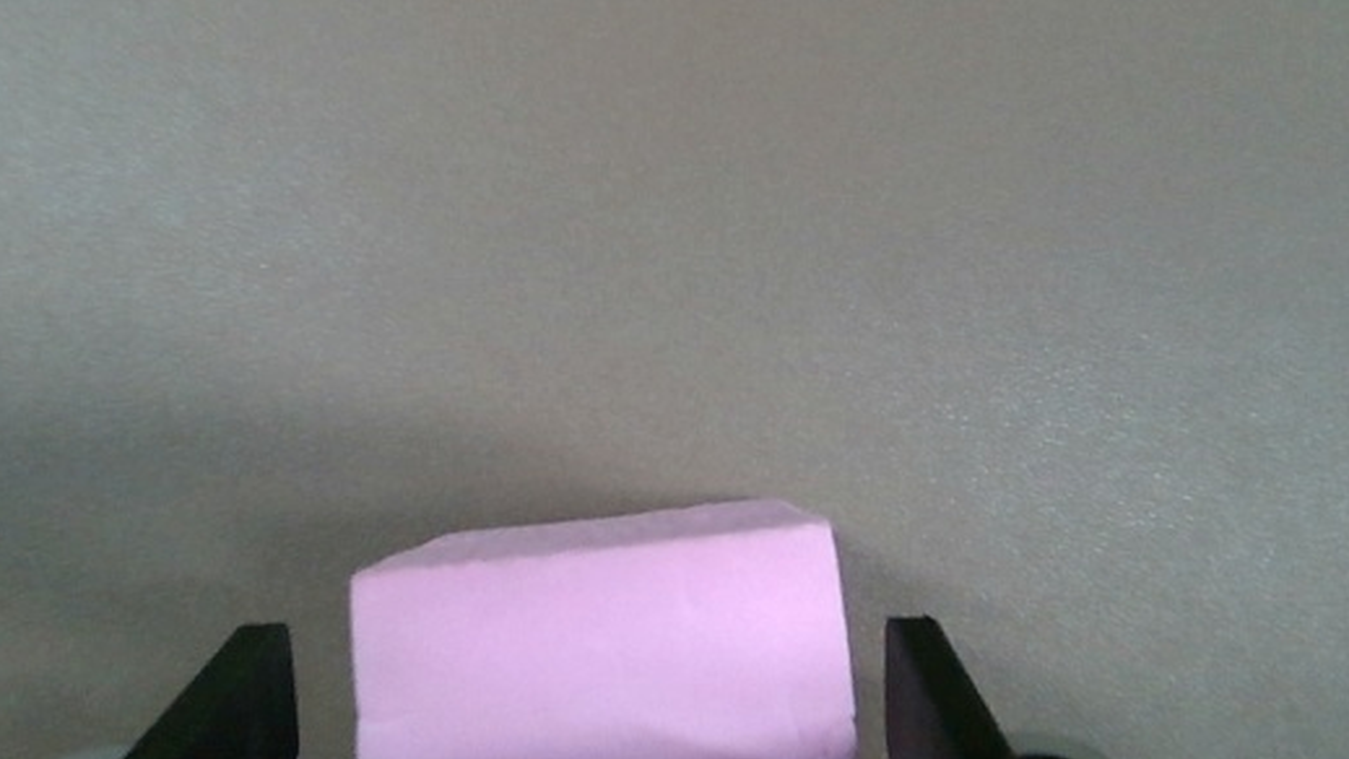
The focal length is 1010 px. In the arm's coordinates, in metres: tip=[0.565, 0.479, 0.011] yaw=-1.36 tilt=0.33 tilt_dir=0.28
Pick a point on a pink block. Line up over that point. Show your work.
Pink block: pixel (593, 697)
Spot straight below the gripper: (592, 637)
Offset right in the image ~ 0.004 m
Offset up in the image ~ -0.001 m
Image right, in the arm's axes = (cos(yaw), sin(yaw)) = (cos(-1.36), sin(-1.36)) = (0.209, -0.978)
Image up, in the arm's axes = (-sin(yaw), cos(yaw)) = (0.978, 0.209)
Move = offset right * image right + offset up * image up = 0.004 * (0.209, -0.978) + (-0.001) * (0.978, 0.209) = (0.000, -0.004) m
New position = tip + move = (0.565, 0.479) + (0.000, -0.004) = (0.565, 0.475) m
Length of the move = sqrt(0.000**2 + (-0.004)**2) = 0.004 m
Lined up already (within 0.02 m)? 0.004 < 0.02, so yes
